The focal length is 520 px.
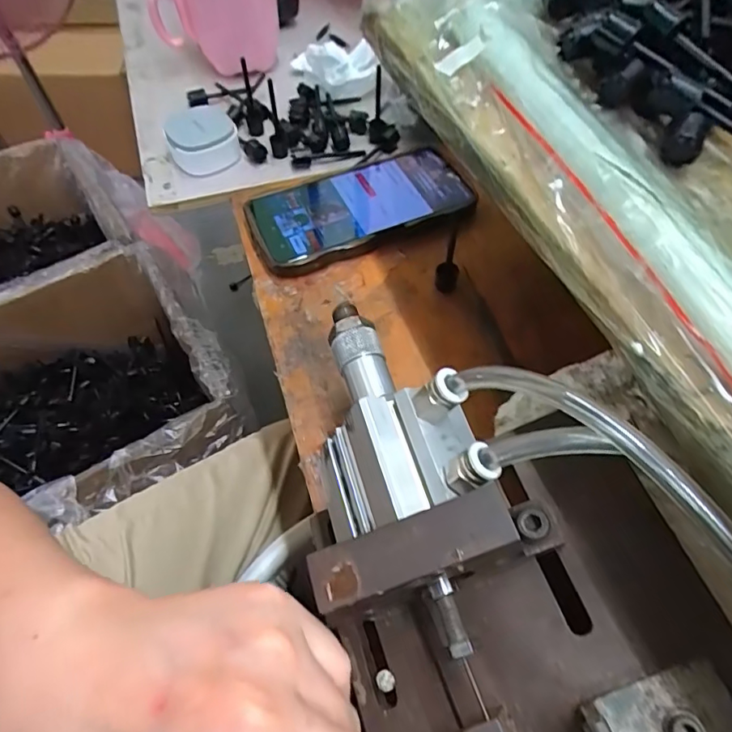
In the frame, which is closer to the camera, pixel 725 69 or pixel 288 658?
pixel 288 658

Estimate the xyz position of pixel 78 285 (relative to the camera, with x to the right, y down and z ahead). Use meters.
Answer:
(-0.405, -0.113, 0.726)

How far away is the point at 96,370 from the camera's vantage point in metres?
0.784

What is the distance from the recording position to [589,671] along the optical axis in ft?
0.648

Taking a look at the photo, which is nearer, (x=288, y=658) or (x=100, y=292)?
(x=288, y=658)

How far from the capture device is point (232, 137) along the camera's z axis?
1.386ft

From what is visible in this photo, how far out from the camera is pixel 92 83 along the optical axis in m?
1.241

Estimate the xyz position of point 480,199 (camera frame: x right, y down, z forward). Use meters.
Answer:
(0.086, -0.124, 0.386)

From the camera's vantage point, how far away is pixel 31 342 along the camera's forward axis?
74.0cm

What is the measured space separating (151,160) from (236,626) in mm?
401

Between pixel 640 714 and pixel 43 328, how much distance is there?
0.802 metres

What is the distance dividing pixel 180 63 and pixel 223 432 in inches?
15.18

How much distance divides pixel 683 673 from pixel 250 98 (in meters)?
0.495

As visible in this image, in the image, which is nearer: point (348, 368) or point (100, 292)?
point (348, 368)

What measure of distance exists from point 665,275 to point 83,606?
0.220 meters

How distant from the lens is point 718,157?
21.8 cm

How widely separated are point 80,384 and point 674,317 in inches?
31.75

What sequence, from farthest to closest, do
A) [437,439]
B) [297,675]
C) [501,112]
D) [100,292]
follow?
[100,292], [501,112], [437,439], [297,675]

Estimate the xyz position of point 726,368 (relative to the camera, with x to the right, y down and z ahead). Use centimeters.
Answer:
(10.6, 0.1, 15.2)

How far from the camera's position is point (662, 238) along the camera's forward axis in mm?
171

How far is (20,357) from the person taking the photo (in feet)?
2.449

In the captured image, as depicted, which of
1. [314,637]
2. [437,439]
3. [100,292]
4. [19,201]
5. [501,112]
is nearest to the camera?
[314,637]

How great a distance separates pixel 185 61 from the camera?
48.6 cm
